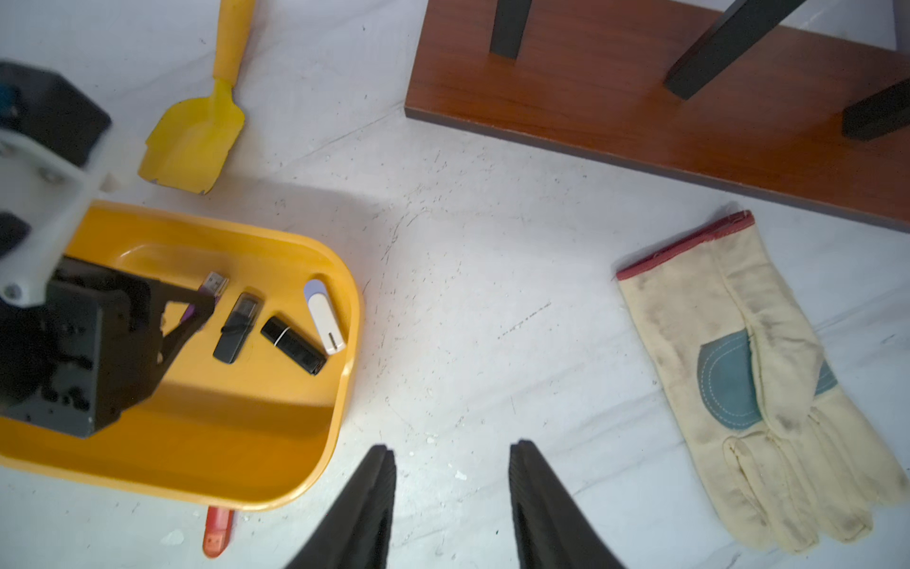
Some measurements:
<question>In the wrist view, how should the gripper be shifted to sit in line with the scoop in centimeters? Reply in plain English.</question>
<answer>It needs 23.2 cm to the left and 6.8 cm up.</answer>
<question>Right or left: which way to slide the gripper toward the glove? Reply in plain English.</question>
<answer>Right, as far as I can tell.</answer>
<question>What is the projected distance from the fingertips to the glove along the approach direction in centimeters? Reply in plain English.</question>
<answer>Roughly 11.0 cm ahead of the tips.</answer>
